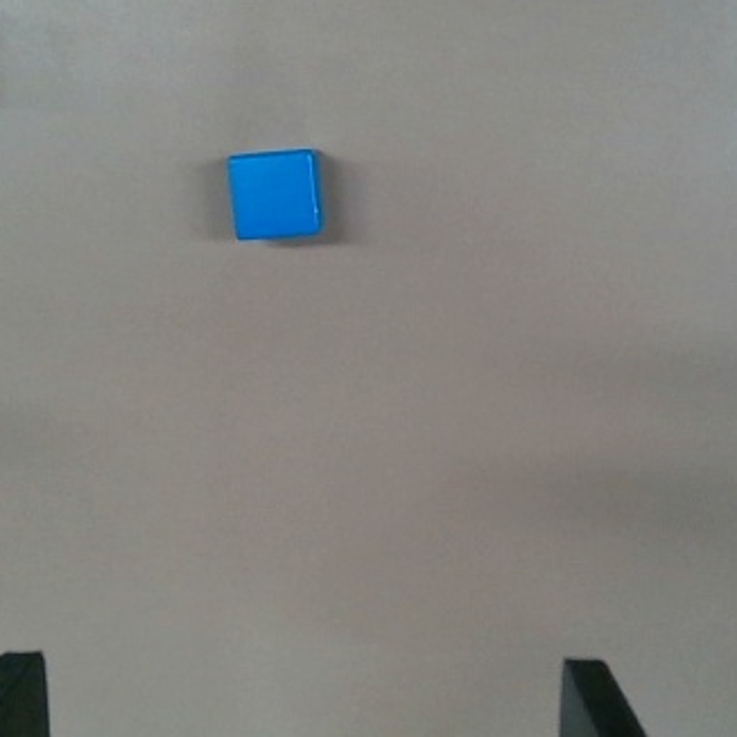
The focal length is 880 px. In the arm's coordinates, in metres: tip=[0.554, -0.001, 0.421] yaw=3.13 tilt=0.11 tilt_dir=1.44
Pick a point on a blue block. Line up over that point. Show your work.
Blue block: pixel (272, 186)
Going straight down, the gripper lands at: (356, 305)
Offset right in the image ≈ -0.046 m
Offset up in the image ≈ 0.078 m
Image right, in the arm's axes = (cos(yaw), sin(yaw)) = (cos(3.13), sin(3.13)) = (-1.000, 0.012)
Image up, in the arm's axes = (-sin(yaw), cos(yaw)) = (-0.012, -1.000)
Move = offset right × image right + offset up × image up = -0.046 × (-1.000, 0.012) + 0.078 × (-0.012, -1.000) = (0.045, -0.079) m
Goal = tip + move = (0.554, -0.001) + (0.045, -0.079) = (0.599, -0.080) m
Length of the move = √(0.045² + (-0.079)²) = 0.091 m
Lined up before moving (within 0.02 m)? 0.091 ≥ 0.02, so no
